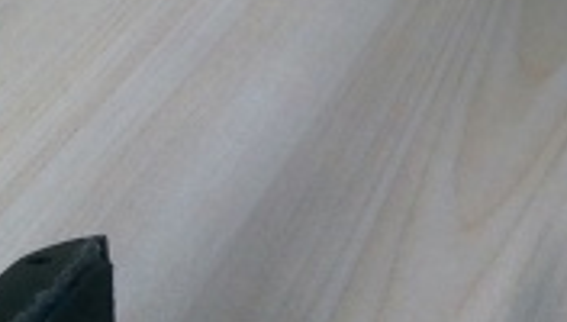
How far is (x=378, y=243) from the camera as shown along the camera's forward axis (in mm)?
135

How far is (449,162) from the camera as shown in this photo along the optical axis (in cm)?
14.6

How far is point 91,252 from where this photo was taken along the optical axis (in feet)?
0.291

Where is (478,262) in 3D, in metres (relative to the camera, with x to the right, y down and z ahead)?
(0.038, 0.020, 0.133)

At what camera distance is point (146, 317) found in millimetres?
127

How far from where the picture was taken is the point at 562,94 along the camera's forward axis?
15.6 cm

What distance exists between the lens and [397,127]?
15.1 cm

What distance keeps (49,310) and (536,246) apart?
0.314 feet

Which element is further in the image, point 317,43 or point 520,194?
point 317,43

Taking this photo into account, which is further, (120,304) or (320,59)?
(320,59)

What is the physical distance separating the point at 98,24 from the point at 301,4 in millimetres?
47

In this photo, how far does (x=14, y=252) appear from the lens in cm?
13.4

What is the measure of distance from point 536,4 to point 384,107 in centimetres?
5.1

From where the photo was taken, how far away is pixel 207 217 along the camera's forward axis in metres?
0.138

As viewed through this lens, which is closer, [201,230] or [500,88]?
[201,230]

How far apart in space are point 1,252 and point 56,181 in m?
0.018

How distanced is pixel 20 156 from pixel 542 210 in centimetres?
10.7

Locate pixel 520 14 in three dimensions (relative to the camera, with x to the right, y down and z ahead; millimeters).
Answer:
(57, -35, 170)

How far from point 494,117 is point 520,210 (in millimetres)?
24

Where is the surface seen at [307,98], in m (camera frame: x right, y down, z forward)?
(0.006, -0.013, 0.155)

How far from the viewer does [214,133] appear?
15.0 centimetres
